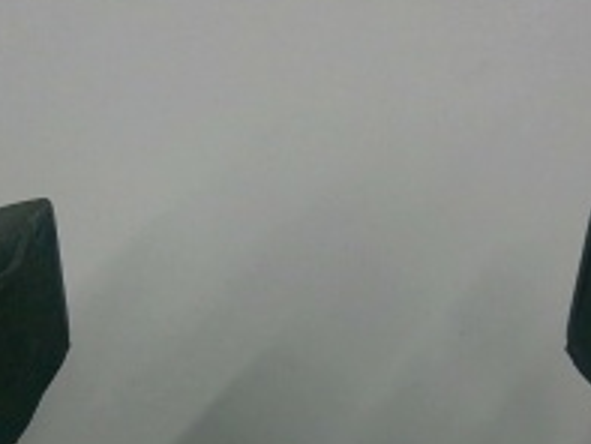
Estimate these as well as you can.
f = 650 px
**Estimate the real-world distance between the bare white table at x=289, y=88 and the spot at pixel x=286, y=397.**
8.6 centimeters.

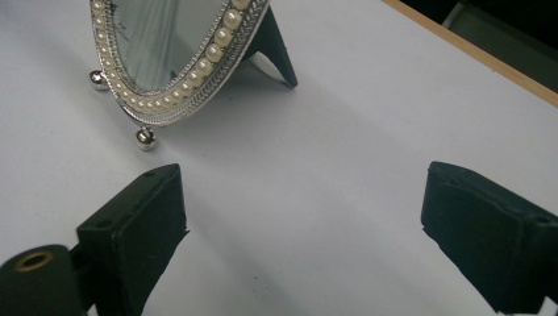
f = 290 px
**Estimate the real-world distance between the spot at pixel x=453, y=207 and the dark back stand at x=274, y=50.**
14.7 centimeters.

